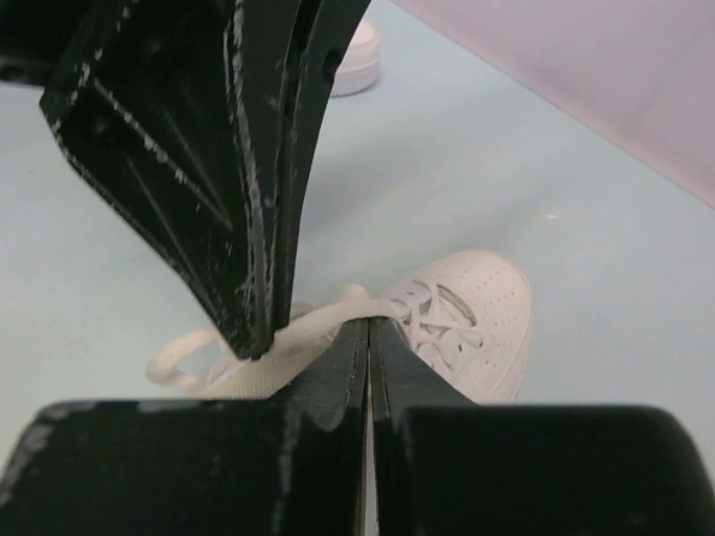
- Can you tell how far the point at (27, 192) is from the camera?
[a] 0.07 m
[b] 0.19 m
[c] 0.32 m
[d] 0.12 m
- c
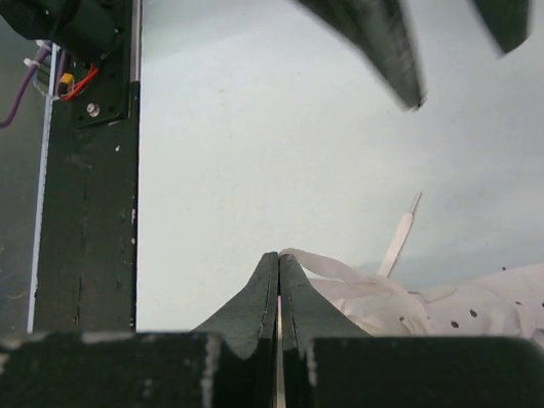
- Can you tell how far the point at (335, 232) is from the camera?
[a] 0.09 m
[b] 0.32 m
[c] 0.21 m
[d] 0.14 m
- b
